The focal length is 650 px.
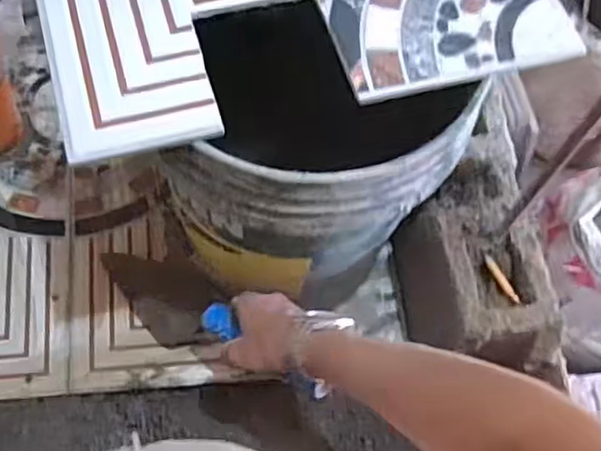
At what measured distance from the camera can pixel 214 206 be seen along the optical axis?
528 millimetres

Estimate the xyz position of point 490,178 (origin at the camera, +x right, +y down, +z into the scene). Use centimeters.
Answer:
(19.6, -4.5, 73.1)

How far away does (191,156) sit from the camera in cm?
50.8

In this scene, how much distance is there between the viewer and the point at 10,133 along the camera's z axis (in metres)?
0.81

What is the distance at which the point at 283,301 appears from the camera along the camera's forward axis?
1.995ft

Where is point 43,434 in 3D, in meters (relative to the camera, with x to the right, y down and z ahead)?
(-0.295, 0.238, 0.685)

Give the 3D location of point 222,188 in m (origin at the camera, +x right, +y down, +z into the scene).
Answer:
(-0.065, -0.027, 0.512)

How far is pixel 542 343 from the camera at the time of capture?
64.6cm

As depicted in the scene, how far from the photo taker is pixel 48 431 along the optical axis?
2.253 ft

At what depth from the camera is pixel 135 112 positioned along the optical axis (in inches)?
18.95

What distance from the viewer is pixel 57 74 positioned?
485 mm

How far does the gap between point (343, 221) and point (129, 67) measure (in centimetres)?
20.6

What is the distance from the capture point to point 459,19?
550 millimetres
